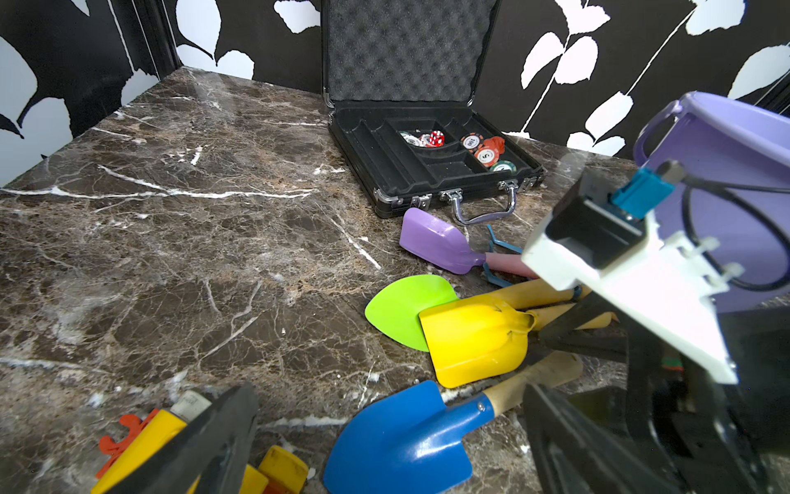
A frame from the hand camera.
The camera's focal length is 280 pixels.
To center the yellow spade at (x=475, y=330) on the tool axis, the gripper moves 75 mm to the right and 83 mm down.
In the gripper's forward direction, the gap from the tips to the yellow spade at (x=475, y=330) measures 115 mm.
